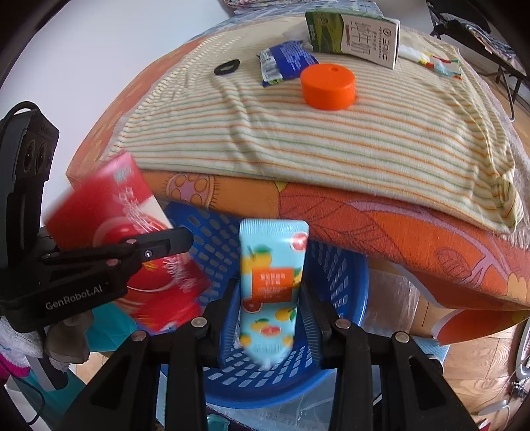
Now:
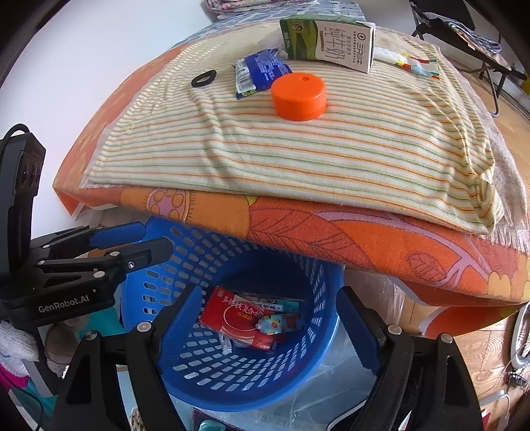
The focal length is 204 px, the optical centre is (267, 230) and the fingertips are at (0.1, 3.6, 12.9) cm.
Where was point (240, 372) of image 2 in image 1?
[252, 367]
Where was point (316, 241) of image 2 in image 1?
[348, 230]
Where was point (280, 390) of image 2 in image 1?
[298, 388]
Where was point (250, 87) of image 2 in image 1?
[277, 76]
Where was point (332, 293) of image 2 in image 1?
[358, 286]
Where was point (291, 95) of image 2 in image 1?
[321, 84]
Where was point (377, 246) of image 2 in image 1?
[407, 239]
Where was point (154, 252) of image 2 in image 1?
[174, 241]
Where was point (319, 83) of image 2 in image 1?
[349, 74]
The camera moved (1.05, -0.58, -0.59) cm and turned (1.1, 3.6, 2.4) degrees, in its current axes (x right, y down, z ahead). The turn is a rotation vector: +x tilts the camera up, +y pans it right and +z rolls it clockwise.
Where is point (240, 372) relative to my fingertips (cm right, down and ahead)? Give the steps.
In image 1: (252, 367)
Lens distortion: too large to triangulate
Depth by eye ≈ 22.7 cm
Right of the camera ≈ -3.6 cm
Down from the camera ≈ 19.2 cm
From the fingertips = (right, down, depth) − fingertips = (-3.6, 19.2, 22.7) − (0.1, 3.6, 12.9) = (-3.7, 15.6, 9.8) cm
Is that point where the fingertips would close? no
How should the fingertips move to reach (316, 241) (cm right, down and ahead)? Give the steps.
In image 1: (348, 230)
Lens distortion: too large to triangulate
Depth by eye ≈ 12.2 cm
Right of the camera = (x − centre x) × depth / focal length = (316 − 267) × 12.2 / 204 = 2.9 cm
Down from the camera = (y − centre y) × depth / focal length = (241 − 230) × 12.2 / 204 = 0.7 cm
From the fingertips = (right, down, depth) − fingertips = (2.9, 0.7, 12.2) − (0.1, 3.6, 12.9) = (2.8, -2.9, -0.7) cm
Is that point where the fingertips would close? no
